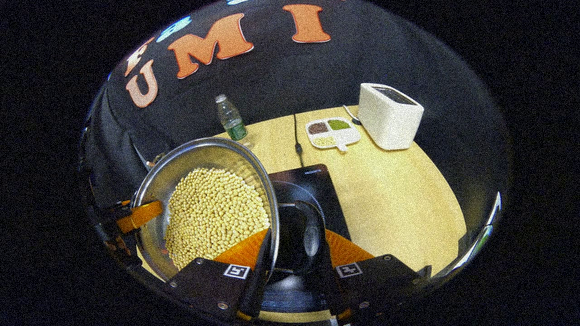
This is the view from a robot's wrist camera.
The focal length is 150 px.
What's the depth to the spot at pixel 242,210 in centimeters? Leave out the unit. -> 17.5
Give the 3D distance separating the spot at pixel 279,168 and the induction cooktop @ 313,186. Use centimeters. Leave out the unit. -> 12.0
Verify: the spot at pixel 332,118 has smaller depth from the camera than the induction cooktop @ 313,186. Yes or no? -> No.
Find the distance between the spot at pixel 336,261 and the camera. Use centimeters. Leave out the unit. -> 7.3
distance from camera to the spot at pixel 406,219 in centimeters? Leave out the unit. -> 20.0
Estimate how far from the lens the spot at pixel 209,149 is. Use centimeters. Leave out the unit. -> 19.5
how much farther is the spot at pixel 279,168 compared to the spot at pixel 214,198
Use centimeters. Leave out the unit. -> 16.6
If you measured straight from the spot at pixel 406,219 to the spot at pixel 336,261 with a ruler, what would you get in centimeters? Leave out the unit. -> 24.3
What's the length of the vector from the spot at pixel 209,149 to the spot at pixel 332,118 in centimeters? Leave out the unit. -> 41.2
